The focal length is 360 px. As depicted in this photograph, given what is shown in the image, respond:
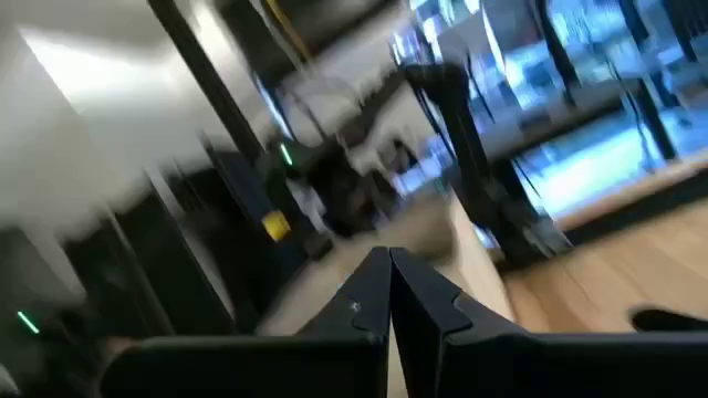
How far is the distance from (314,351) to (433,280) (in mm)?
51

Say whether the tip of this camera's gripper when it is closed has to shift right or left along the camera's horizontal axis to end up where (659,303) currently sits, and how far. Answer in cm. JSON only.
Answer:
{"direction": "right", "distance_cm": 36.3}

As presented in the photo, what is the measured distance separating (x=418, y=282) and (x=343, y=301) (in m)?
0.019

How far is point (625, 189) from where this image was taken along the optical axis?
2.424ft

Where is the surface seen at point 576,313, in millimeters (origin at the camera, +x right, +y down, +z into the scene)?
(306, 162, 505)

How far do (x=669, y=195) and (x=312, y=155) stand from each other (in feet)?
2.132

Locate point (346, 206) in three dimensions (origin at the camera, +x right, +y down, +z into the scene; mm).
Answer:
(-18, 7, 426)

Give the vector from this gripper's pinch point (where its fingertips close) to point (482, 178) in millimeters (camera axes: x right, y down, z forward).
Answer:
(211, -58, 544)

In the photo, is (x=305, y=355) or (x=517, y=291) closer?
(x=305, y=355)

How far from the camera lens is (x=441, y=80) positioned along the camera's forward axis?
630 mm

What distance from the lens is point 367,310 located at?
0.217 feet

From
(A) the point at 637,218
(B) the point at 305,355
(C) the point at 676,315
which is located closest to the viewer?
(B) the point at 305,355

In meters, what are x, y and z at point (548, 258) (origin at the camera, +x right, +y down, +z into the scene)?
(0.349, 0.108, 0.666)

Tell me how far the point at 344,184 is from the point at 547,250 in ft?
1.489

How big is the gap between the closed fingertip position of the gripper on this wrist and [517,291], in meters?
0.601

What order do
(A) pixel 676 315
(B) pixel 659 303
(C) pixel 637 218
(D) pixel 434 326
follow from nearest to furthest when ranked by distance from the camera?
(D) pixel 434 326 < (A) pixel 676 315 < (B) pixel 659 303 < (C) pixel 637 218

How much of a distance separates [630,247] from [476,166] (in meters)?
0.275

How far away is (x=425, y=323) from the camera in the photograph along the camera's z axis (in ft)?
0.227

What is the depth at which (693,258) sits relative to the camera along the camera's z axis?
0.482 m

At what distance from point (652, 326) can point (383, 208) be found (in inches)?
10.82

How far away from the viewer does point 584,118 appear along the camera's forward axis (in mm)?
925

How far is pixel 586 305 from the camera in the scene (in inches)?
20.00

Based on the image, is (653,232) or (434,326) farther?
(653,232)

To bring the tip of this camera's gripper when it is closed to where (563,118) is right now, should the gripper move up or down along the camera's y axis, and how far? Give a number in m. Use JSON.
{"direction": "up", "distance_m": 0.235}

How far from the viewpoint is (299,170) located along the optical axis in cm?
45.0

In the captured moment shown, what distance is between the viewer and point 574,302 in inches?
20.71

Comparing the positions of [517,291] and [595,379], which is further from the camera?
[517,291]
